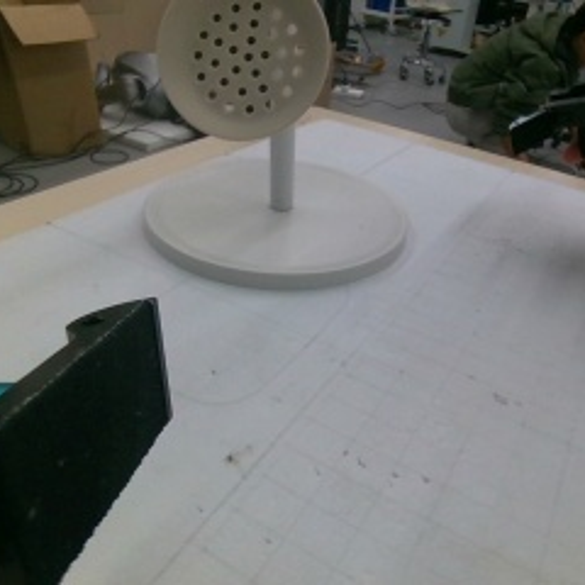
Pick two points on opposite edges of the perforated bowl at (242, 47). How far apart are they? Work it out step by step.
Real size ≈ 9.7 cm
Edges: (162, 69), (325, 69)
Size in the image = 325 − 162 = 163 px
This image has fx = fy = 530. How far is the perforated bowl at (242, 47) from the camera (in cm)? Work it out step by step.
Depth = focal length × real size / size in the image = 530 × 9.7 / 163 = 31.5 cm
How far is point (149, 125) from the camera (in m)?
2.30
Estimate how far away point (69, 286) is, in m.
0.33
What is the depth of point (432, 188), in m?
0.54
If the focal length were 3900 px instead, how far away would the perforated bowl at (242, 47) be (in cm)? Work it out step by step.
Depth = focal length × real size / size in the image = 3900 × 9.7 / 163 = 232.1 cm
